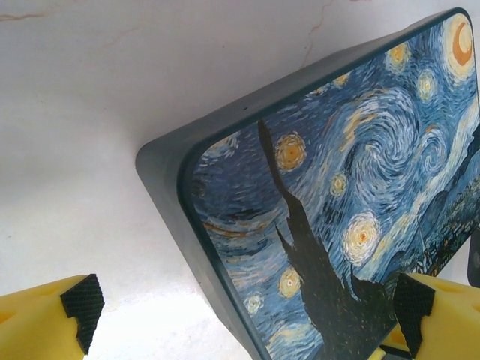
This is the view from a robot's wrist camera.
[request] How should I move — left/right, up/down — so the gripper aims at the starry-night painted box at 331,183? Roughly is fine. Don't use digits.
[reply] right: three centimetres, up: two centimetres
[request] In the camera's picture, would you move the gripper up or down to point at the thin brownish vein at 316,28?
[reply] up
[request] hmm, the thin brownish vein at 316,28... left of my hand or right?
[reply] right
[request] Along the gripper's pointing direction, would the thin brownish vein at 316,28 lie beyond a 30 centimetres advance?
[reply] no
